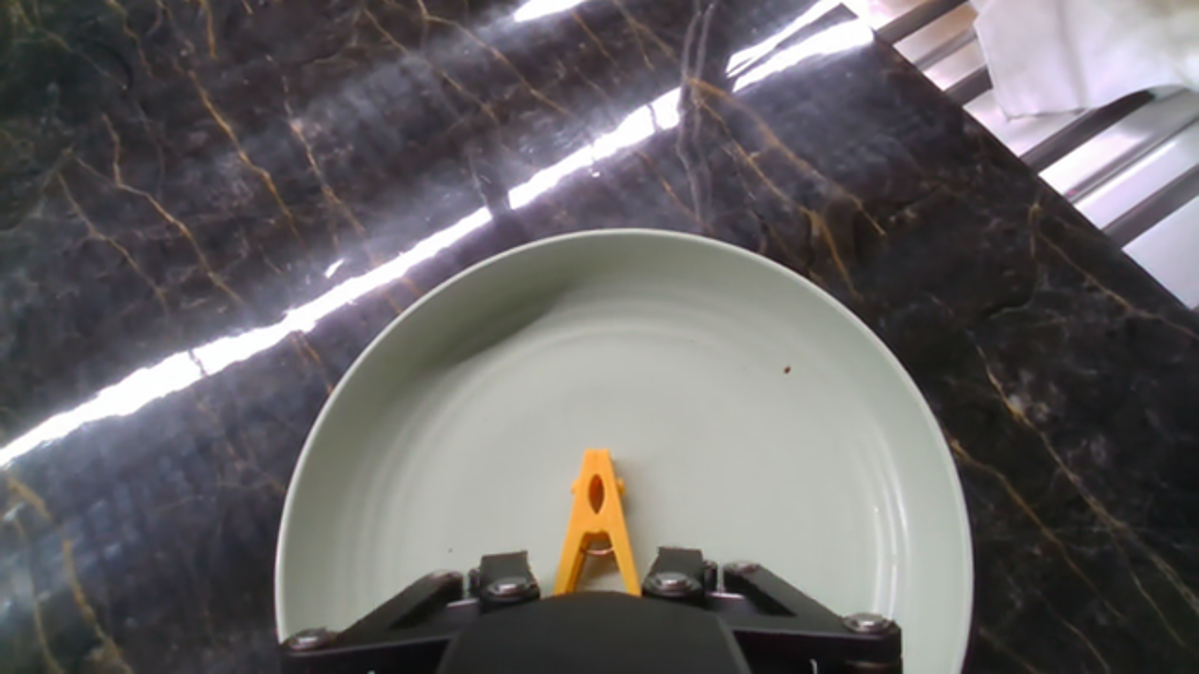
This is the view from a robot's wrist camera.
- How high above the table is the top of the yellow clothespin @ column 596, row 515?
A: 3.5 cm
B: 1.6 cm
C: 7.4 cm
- B: 1.6 cm
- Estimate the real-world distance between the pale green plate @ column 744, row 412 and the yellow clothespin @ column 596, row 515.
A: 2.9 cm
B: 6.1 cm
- B: 6.1 cm
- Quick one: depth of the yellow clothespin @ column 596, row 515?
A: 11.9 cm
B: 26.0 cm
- B: 26.0 cm
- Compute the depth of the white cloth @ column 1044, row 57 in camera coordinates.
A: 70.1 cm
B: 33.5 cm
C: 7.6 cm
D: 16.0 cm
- B: 33.5 cm
